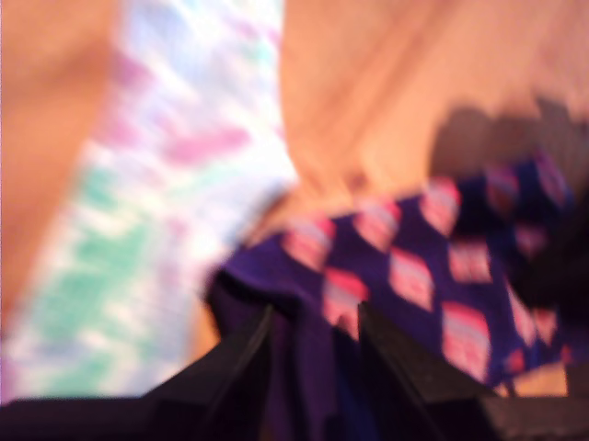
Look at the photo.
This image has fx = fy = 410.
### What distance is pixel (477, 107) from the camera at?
215 mm.

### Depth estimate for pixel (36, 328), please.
157 mm.

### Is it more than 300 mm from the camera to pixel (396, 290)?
Nope.

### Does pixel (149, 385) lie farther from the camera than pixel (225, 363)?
Yep.

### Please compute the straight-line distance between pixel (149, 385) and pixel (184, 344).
18 mm.

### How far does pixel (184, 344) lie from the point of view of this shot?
162 mm.

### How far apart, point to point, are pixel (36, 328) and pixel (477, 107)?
222 mm.

